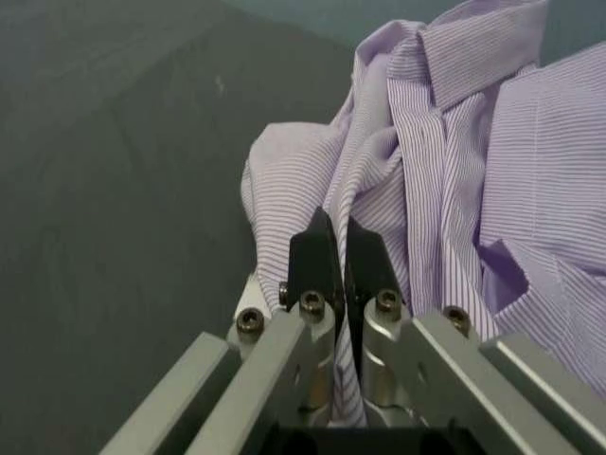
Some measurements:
### Taking depth into account, what's the distance between point (574, 28) and point (559, 22)?
2.0 centimeters

### For this image, determine the depth of point (574, 28).
42.7 centimeters

### Guess how far point (559, 22) is from the lens.
43.2 centimeters

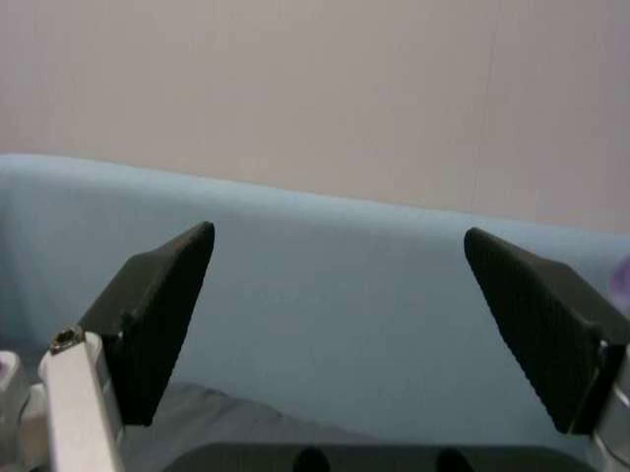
### Taking depth into account, what's the distance between point (404, 271) and point (81, 237)?
79.5 centimeters

### For this image, determine the depth of point (49, 22).
79.8 centimeters

### Guess how far point (81, 237) is from the lens.
80.6 centimeters

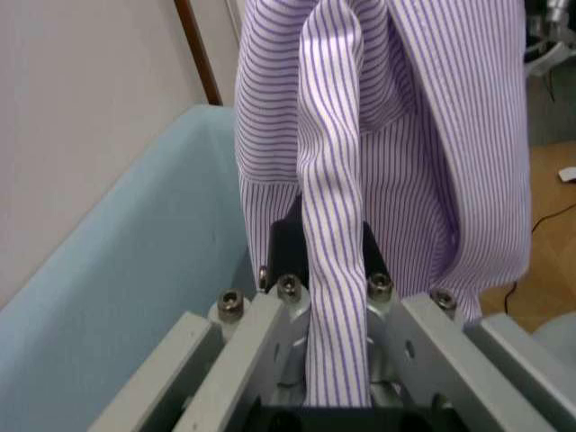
### Taking depth into account, what's the distance between point (212, 246) and point (67, 81)?
46.0 centimeters

### For this image, determine the depth of point (261, 114).
13.9 centimeters

### Guess how far point (22, 197) is from the lens.
49.5 centimeters

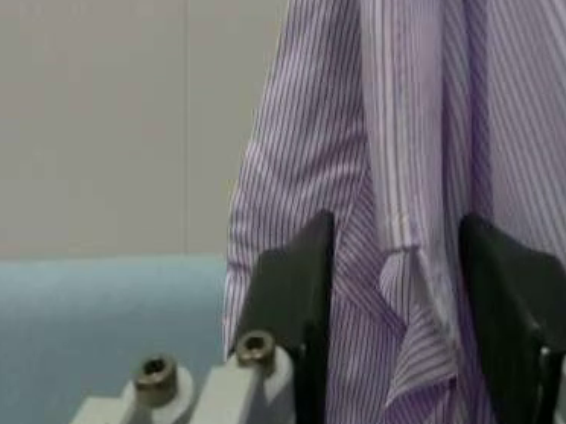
### Taking depth into account, what's the distance between point (200, 231) and point (175, 140)?
8.6 centimeters

### For this image, determine the depth of point (260, 18).
64.8 centimeters

### Guess how far point (175, 140) is from the lens.
61.8 centimeters

